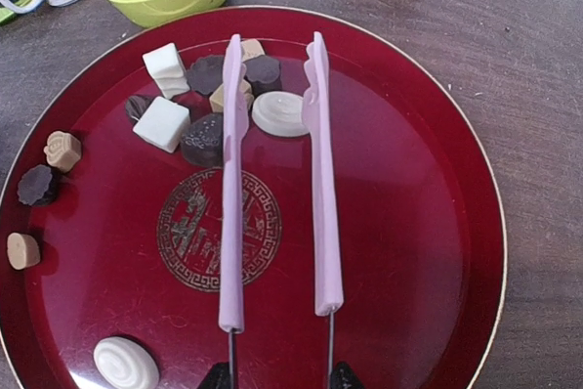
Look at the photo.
In image coordinates, must the chocolate at (202, 138) move up or down to reach the red plate at (130, 231)? Format: JSON
=> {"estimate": "down"}
Which way along the left-right axis of the frame is the hand from the chocolate at (202, 138)? Format: JSON
=> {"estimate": "right"}
Toward which side of the image, left or right, must the red plate at (130, 231) move to be horizontally centred? Format: JSON
=> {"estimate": "right"}
